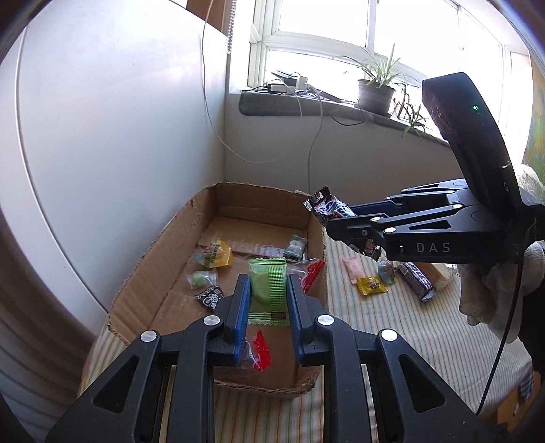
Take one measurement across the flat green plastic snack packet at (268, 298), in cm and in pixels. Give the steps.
Actual size ≈ 4.1 cm
Edge pixels: (268, 258), (268, 325)
Apparent size = 325 − 258 = 67 px
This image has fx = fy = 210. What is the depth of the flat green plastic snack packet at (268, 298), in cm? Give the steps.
Distance from the camera = focal length × actual size ÷ apparent size = 210 × 4.1 ÷ 67 = 12.9 cm
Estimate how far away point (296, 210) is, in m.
0.32
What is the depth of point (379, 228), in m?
0.12
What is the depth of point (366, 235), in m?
0.14
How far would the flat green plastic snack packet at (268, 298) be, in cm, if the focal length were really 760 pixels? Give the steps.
Distance from the camera = focal length × actual size ÷ apparent size = 760 × 4.1 ÷ 67 = 46.5 cm
